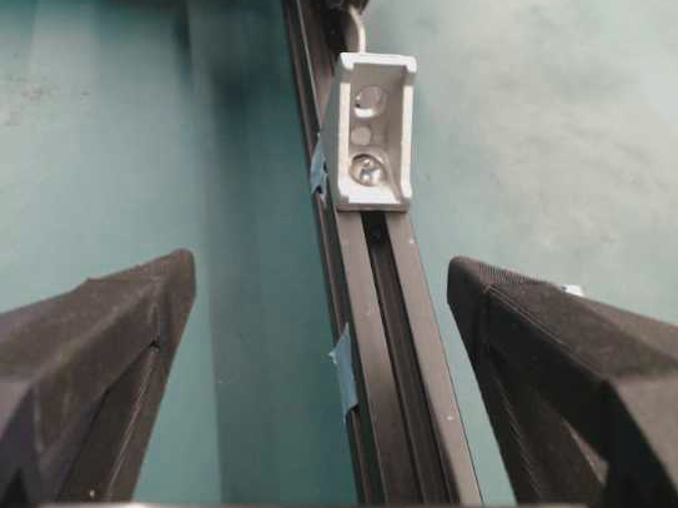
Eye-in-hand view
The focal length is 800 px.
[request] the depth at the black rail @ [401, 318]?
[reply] 18.1 centimetres.
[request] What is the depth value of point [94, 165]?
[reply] 23.7 centimetres.
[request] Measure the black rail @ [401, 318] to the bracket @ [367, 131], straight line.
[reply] 5.3 centimetres.
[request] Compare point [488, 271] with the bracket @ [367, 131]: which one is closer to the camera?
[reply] Point [488, 271].
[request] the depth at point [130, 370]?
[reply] 13.3 centimetres.
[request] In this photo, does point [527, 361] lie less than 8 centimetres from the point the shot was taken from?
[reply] No.
